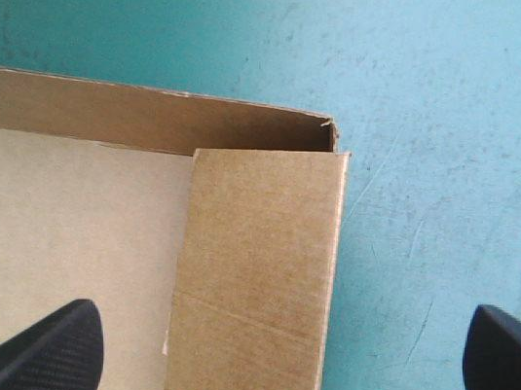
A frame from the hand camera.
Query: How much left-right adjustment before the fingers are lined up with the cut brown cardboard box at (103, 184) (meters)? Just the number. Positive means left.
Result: 0.124
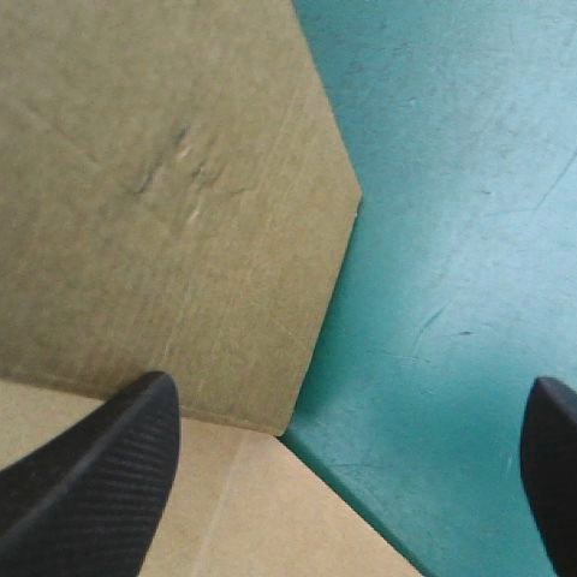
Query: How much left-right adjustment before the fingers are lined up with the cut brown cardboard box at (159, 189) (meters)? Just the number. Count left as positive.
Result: 0.036
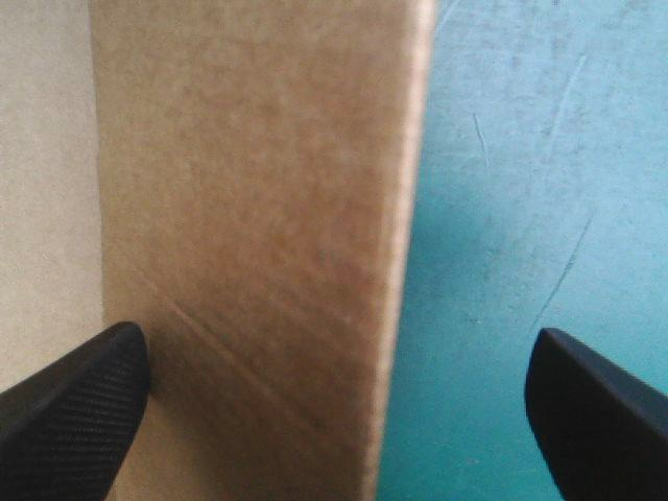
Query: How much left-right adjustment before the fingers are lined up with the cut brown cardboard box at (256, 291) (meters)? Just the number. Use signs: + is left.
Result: 0.014
